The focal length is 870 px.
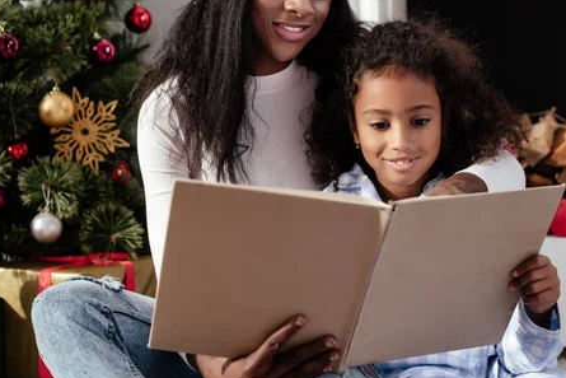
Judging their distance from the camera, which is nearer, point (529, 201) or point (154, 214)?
point (529, 201)

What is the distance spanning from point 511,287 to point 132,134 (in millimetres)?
1227

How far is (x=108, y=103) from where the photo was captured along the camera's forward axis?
6.65 feet

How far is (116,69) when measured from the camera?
2188mm

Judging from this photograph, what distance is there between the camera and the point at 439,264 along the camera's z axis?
3.50 feet

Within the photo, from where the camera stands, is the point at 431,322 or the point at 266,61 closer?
the point at 431,322

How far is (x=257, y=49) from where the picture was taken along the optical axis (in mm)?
1549

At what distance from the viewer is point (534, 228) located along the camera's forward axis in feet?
3.58

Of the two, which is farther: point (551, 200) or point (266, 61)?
point (266, 61)

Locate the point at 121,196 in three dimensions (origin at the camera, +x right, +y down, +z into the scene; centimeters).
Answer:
(-38, 2, 207)

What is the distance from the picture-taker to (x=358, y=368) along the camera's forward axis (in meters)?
1.22

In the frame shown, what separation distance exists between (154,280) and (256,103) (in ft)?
2.02

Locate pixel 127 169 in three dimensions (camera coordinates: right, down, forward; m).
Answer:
(-0.37, -0.05, 2.07)

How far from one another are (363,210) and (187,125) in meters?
0.58

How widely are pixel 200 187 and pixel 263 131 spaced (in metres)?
0.64

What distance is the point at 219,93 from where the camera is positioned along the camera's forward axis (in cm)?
146

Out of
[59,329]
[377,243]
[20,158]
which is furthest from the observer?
[20,158]

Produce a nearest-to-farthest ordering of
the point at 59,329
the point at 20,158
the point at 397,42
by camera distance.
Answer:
the point at 59,329 → the point at 397,42 → the point at 20,158

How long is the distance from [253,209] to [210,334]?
20 cm

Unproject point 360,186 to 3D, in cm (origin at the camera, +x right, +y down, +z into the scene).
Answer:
(13, 0, 144)

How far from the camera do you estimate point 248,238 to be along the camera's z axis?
954mm

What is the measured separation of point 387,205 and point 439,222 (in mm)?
93

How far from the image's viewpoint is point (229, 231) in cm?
94
